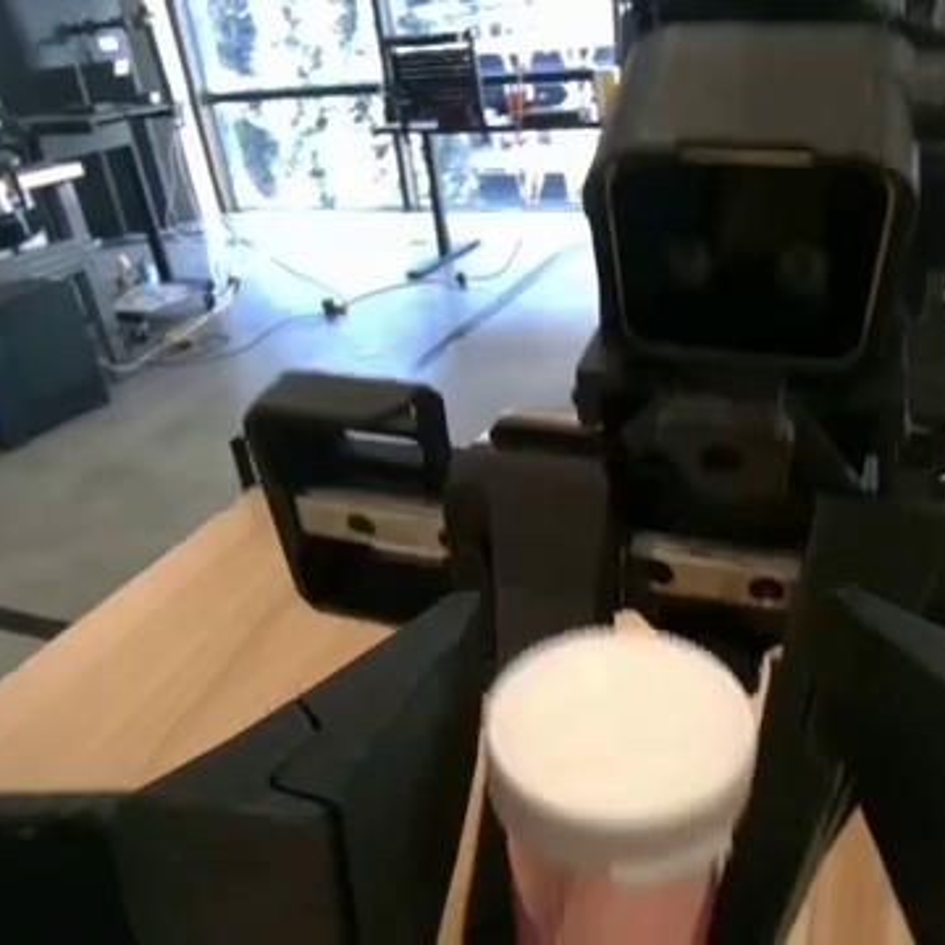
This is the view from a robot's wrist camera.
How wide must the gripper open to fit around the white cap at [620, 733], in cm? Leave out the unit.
2.5

